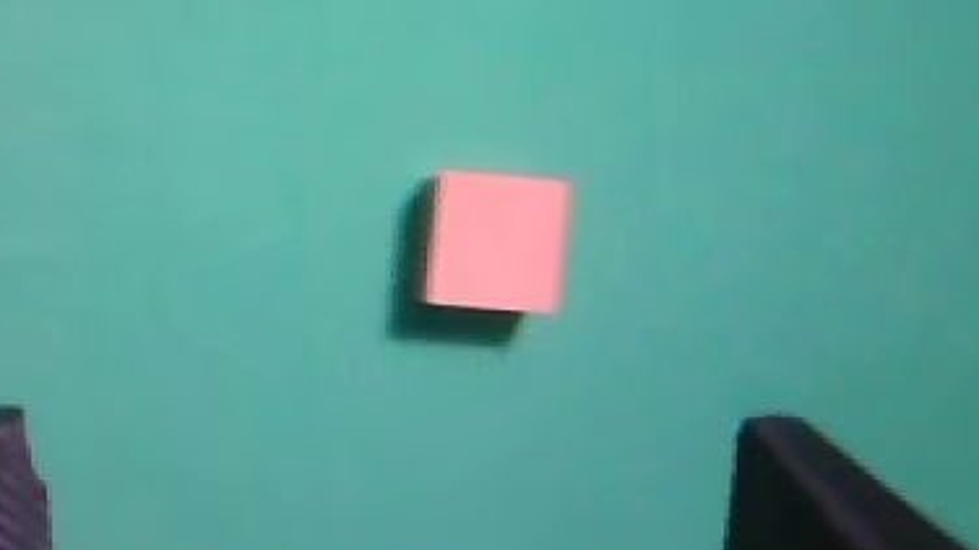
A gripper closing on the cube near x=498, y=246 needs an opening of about 3 centimetres.
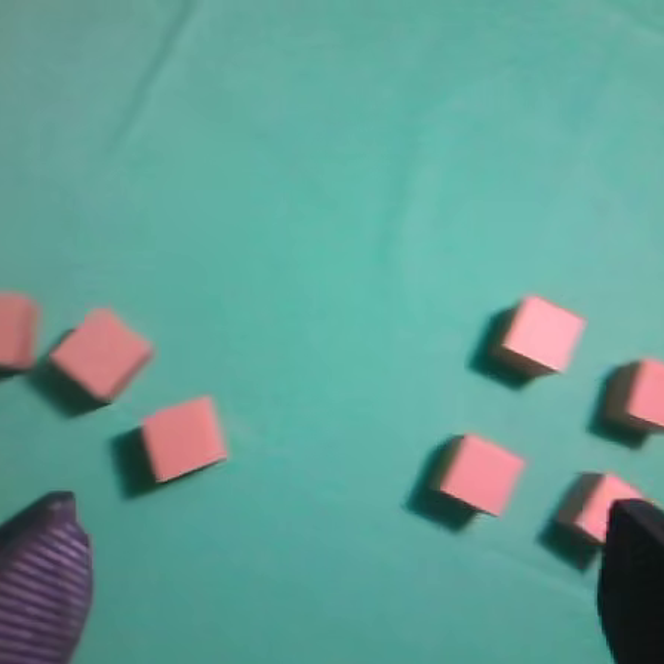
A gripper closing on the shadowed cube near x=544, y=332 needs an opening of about 3 centimetres.
